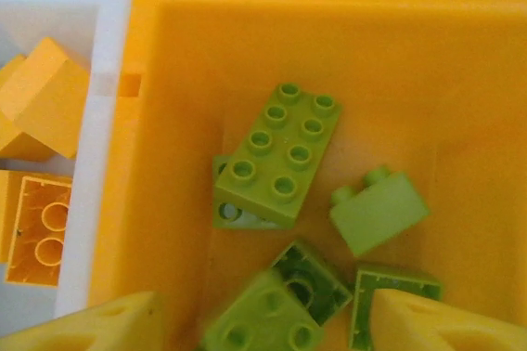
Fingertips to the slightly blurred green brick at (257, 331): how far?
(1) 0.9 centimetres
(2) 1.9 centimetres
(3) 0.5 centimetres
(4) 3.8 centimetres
(4) 3.8 centimetres
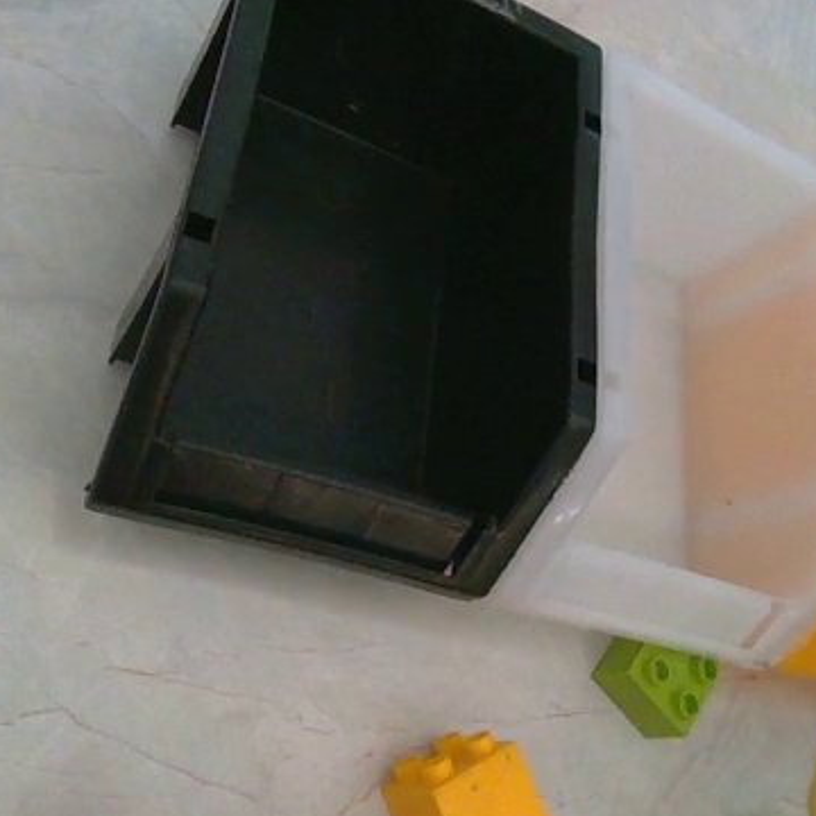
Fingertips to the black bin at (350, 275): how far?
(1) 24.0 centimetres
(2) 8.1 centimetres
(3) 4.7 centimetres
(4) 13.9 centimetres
(1) 24.0 centimetres
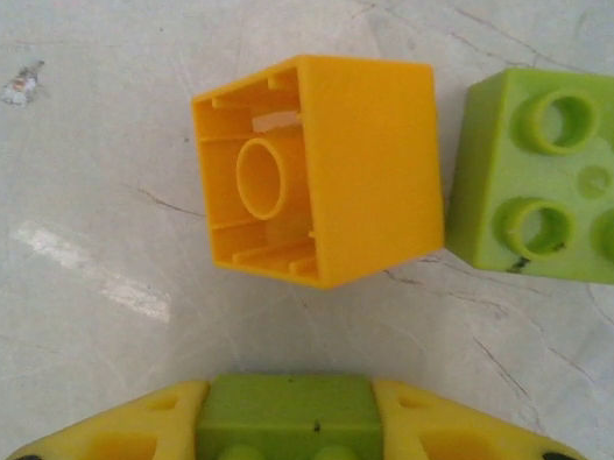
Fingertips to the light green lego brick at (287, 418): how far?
1.6 centimetres.
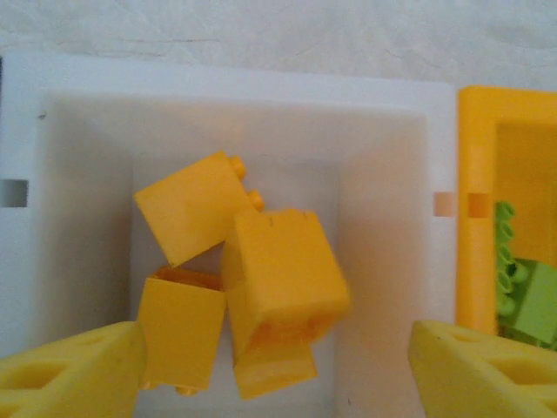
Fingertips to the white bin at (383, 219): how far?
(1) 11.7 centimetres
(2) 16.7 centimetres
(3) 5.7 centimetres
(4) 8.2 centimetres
(3) 5.7 centimetres
